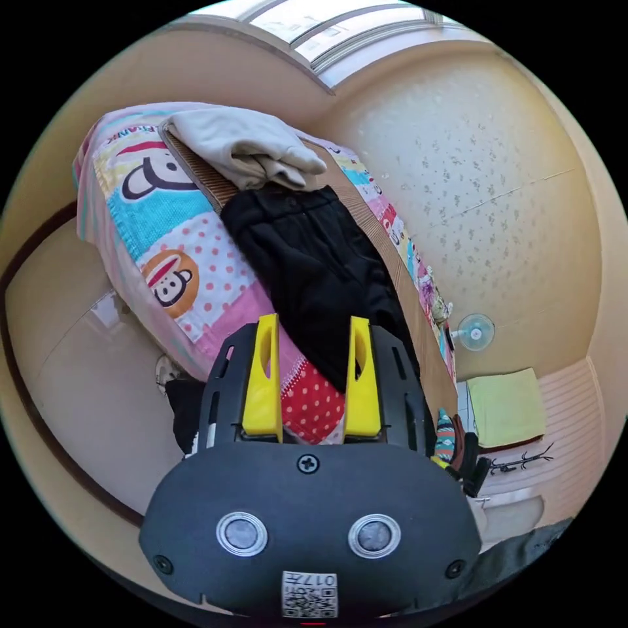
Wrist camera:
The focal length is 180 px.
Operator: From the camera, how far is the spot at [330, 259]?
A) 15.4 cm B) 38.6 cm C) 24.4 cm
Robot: B
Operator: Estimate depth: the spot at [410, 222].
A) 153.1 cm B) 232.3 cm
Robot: A
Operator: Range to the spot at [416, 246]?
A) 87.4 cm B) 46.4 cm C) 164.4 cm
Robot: C
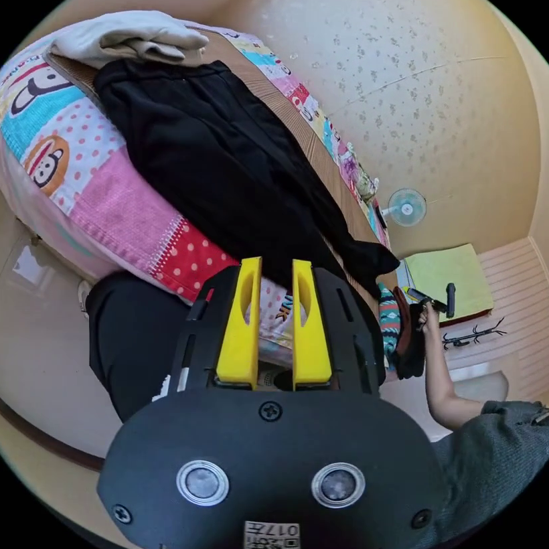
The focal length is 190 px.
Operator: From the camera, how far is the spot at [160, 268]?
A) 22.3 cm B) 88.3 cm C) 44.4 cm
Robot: A
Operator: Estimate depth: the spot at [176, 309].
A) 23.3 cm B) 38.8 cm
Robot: A
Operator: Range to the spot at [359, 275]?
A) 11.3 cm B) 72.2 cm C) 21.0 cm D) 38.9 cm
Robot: B
